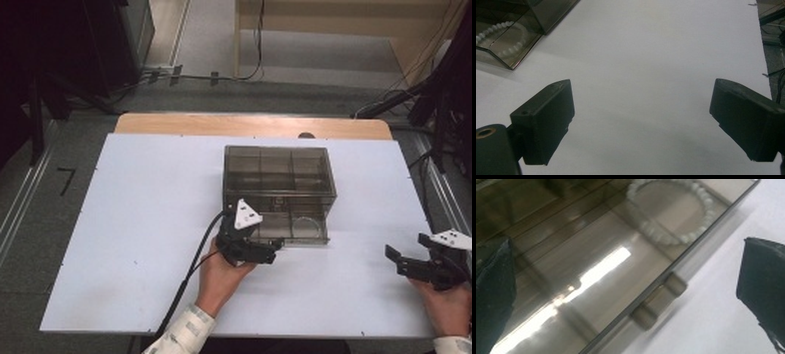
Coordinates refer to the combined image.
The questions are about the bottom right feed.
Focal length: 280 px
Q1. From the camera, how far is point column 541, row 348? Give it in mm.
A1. 129 millimeters

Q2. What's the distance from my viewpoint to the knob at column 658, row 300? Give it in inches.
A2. 5.1 inches

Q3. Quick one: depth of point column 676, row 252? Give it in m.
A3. 0.177 meters

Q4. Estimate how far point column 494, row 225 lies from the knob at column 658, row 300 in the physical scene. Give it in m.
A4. 0.077 meters

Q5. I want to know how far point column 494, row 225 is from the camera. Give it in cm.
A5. 10.0 centimeters

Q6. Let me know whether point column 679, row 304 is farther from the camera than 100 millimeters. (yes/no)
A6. Yes

